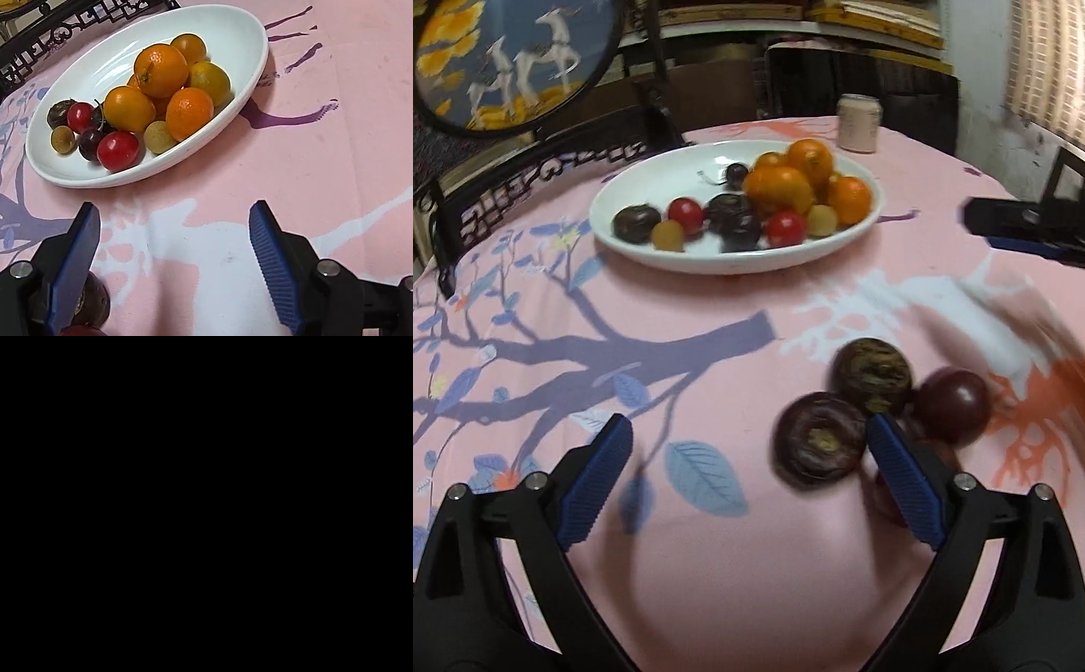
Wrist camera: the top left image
Which of the two, the point at x=33, y=41 or the white plate near x=235, y=25, is further from the camera? Answer in a sentence. The point at x=33, y=41, it's more distant.
Tell me by how much the point at x=228, y=47 is farther from the camera than the point at x=36, y=278. Tell me briefly. By about 22.2 cm.
If I'm looking through this camera, how far away is the point at x=112, y=244? Tell me briefly. About 20.9 cm from the camera.
How long would a straight line from the point at x=82, y=266 to the white plate near x=235, y=25 be? Tell me briefly. Looks like 27.3 cm.
Is the point at x=394, y=98 more distant from the camera than 30 cm? Write 1 for yes and 0 for no. 0
Is the point at x=43, y=113 in front of the point at x=82, y=266, as seen from the camera? Write 1 for yes and 0 for no. 0
The point at x=43, y=113 from the point at x=394, y=98, distance? Tell me briefly. Close to 34.1 cm.
